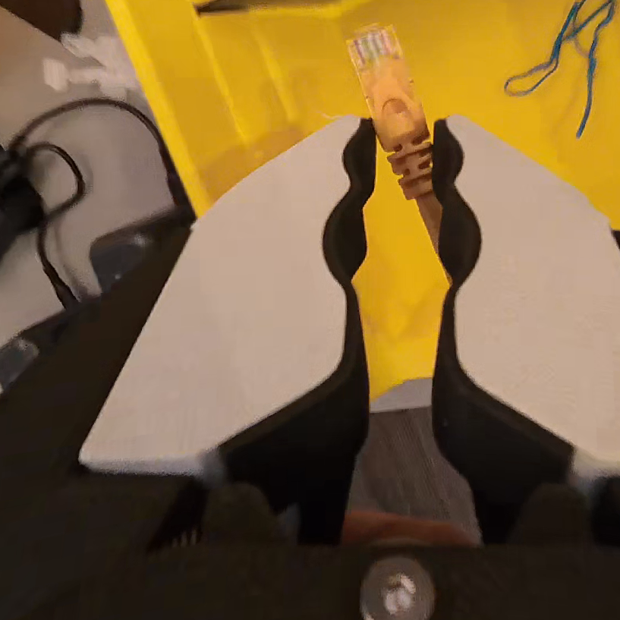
What is the distance between the camera and the spot at (198,92)?
1. 9.3 cm
2. 18.4 cm
3. 4.7 cm
Answer: 2.
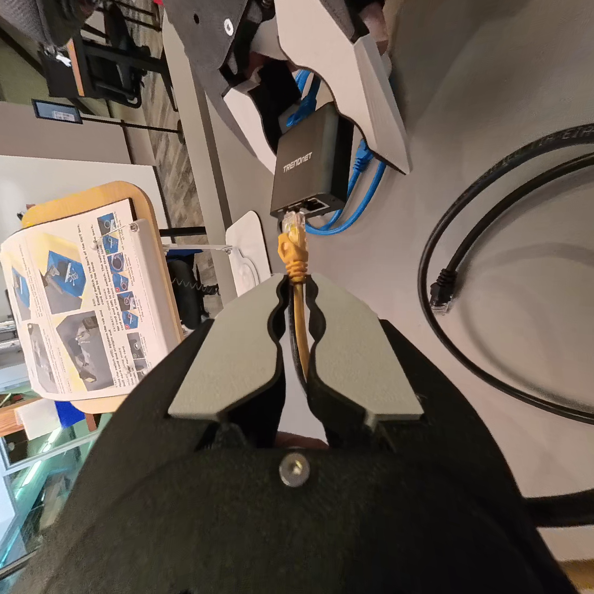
What is the distance between the camera and the spot at (345,415)?
1. 13.5 cm
2. 6.6 cm
3. 3.2 cm
Answer: 2.
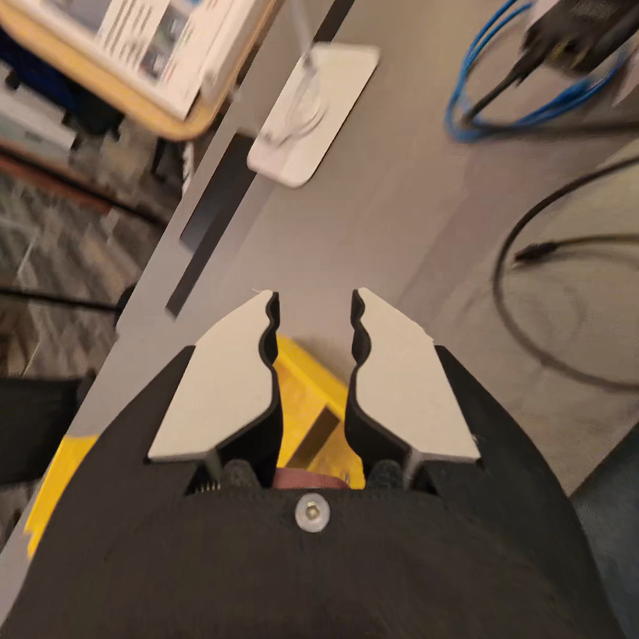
What is the distance between the camera and the spot at (43,251)?
1. 186.9 cm
2. 293.4 cm
Answer: 2.
